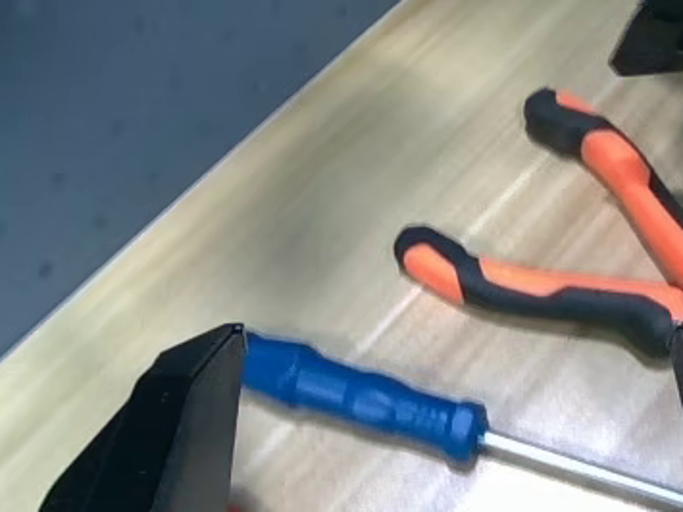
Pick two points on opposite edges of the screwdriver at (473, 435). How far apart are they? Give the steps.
Actual size: about 1.7 cm
Edge pixels: (465, 462), (483, 407)
Size in the image = sqrt((483 - 465)^2 + (462 - 407)^2) = 58 px
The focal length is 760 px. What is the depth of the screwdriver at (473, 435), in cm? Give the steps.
Depth = focal length * actual size / size in the image = 760 * 1.7 / 58 = 22.3 cm
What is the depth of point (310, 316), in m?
0.261
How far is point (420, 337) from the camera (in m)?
0.251
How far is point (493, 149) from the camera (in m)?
0.283
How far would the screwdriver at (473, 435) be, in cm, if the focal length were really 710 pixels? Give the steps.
Depth = focal length * actual size / size in the image = 710 * 1.7 / 58 = 20.8 cm
